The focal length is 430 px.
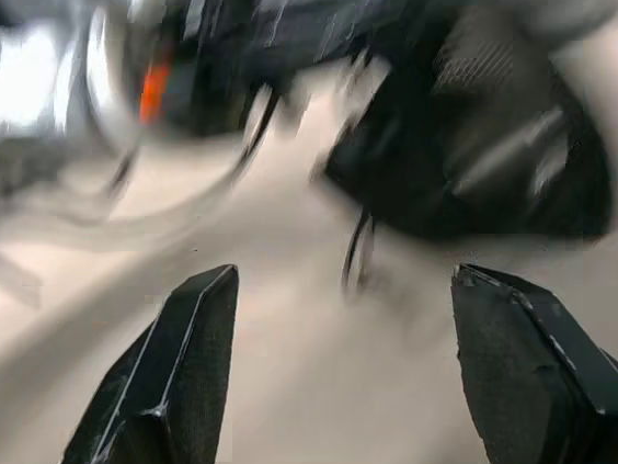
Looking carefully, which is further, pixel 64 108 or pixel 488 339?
pixel 64 108

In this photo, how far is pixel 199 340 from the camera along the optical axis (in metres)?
0.07

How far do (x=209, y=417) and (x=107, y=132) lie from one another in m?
0.17

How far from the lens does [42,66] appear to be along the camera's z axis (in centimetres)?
19.0

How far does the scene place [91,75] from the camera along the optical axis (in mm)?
190

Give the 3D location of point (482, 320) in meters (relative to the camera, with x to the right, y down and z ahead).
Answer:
(0.034, 0.018, 0.085)

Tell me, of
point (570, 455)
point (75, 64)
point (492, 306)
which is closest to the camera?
point (570, 455)

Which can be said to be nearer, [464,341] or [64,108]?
[464,341]

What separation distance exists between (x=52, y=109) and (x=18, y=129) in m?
0.02

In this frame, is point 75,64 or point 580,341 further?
point 75,64

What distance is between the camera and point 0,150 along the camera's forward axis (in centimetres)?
20.1

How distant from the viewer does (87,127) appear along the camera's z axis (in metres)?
0.20

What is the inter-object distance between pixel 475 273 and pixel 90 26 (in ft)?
0.62

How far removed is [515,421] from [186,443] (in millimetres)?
53

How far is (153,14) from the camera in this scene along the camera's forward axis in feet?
0.50

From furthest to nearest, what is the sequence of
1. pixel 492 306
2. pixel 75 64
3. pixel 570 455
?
pixel 75 64 > pixel 492 306 > pixel 570 455

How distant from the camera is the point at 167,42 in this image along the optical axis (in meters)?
0.15

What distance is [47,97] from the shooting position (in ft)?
0.63

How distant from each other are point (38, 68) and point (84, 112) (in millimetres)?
27

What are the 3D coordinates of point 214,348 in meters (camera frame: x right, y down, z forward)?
(-0.018, 0.022, 0.080)

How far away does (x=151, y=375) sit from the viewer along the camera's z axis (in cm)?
6.2

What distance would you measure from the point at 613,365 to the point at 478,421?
30 millimetres

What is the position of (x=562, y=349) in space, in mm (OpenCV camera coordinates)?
(38, 18, 65)
